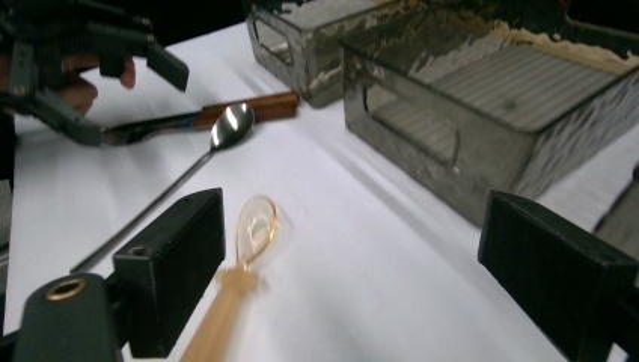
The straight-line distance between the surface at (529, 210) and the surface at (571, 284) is 2.0 cm.
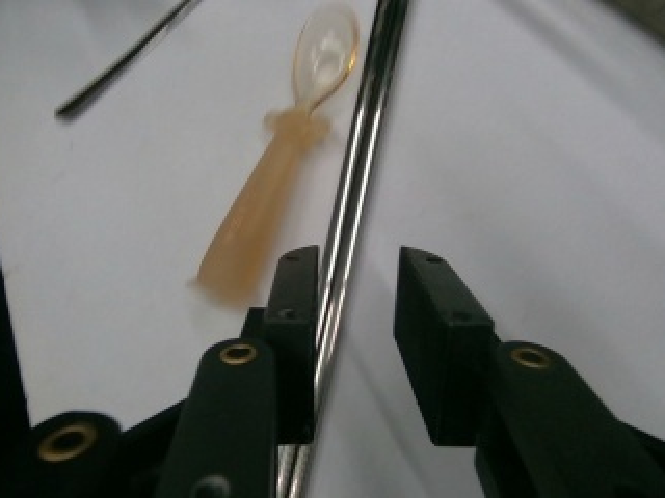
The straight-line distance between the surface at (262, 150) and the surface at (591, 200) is 11.8 cm.
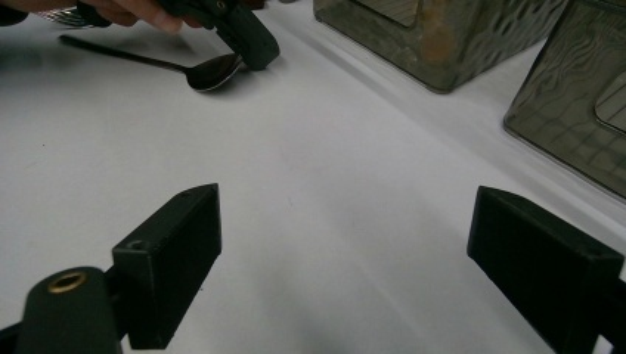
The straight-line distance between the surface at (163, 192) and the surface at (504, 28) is 23.0 cm.
